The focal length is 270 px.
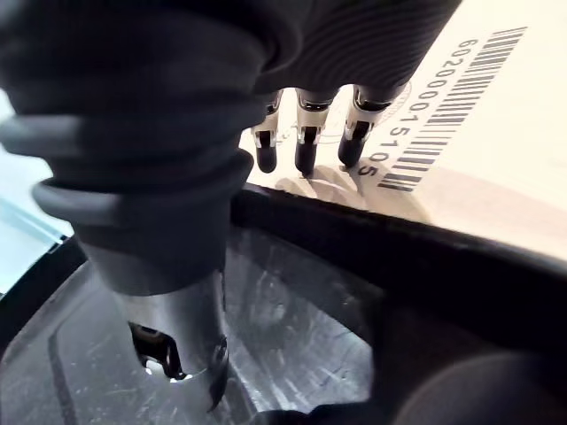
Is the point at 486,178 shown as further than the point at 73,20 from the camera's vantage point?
Yes

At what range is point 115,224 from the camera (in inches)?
2.08

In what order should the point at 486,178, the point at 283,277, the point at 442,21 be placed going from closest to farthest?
the point at 442,21 < the point at 486,178 < the point at 283,277

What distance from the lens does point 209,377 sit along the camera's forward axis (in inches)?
3.41

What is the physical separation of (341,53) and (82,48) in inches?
2.07

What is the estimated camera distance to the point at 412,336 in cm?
10.1

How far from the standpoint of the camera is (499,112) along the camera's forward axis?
0.383 ft

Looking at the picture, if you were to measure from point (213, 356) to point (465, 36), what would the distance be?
212 millimetres

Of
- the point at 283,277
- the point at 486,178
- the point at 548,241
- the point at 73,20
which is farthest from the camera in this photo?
the point at 283,277

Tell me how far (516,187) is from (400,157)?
0.160 ft

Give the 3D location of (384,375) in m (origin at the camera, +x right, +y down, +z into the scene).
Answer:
(0.040, 0.057, 0.100)

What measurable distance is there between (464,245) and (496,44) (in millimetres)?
128

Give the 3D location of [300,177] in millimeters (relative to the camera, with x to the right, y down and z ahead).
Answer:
(15, -30, 178)

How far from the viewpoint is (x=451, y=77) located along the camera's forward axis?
0.146 meters

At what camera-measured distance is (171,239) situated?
58 mm

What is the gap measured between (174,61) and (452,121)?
0.443ft

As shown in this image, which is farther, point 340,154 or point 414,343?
point 340,154

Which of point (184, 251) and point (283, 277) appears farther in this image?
point (283, 277)

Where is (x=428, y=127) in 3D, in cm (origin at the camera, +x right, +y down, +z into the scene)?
(7.7, -4.8, 13.7)

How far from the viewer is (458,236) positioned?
8.7 centimetres

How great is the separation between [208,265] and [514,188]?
0.120 m

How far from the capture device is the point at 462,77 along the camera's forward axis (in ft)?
0.465

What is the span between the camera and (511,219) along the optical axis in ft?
0.327
